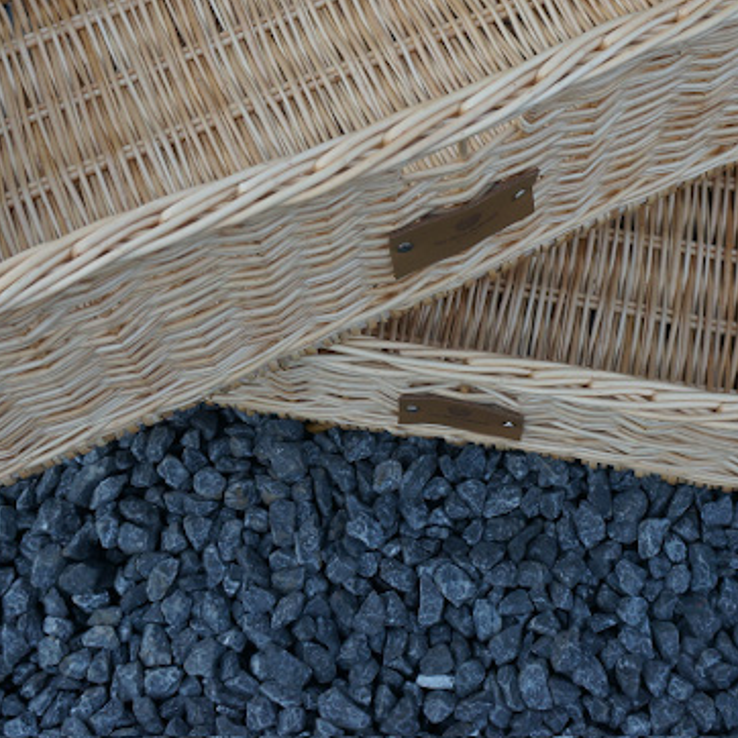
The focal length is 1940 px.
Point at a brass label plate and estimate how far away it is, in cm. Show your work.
Position in the image: (461, 225)
Opposite edges: (392, 259), (539, 174)
Apparent size = sqrt((539 - 392)**2 + (259 - 174)**2) = 170 px
Actual size ~ 9.5 cm
Depth = focal length * actual size / apparent size = 1940 * 9.5 / 170 = 108.4 cm
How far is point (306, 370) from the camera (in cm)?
114.5
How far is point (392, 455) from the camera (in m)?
1.22
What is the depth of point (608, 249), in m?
1.23
